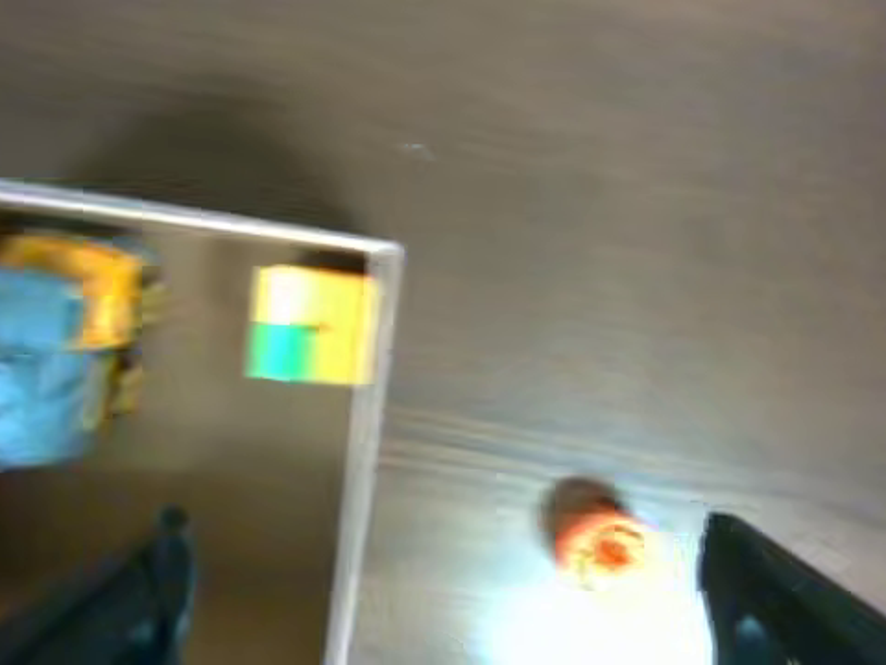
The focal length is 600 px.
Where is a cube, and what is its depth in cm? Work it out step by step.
Pixel: (314, 324)
Edges: (250, 319), (373, 330)
Size in the image = √((373 - 250)² + (330 - 319)²) = 123 px
True size ≈ 5.7 cm
Distance from the camera = focal length × true size / size in the image = 600 × 5.7 / 123 = 27.8 cm
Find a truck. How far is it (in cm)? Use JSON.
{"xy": [41, 351], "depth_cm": 24.3}
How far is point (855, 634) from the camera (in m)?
0.062
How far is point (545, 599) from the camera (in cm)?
34.6
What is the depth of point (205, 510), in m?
0.321
